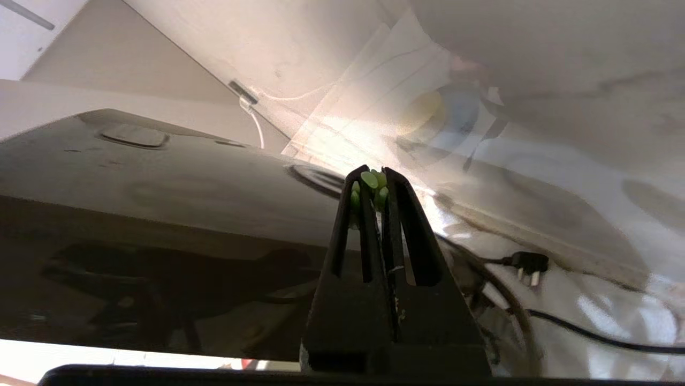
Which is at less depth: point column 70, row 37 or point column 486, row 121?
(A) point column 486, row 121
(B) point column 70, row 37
A
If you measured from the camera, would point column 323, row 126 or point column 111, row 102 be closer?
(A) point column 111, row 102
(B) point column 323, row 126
B
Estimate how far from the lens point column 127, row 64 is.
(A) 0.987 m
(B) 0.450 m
A
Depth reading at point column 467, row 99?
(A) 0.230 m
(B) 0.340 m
A
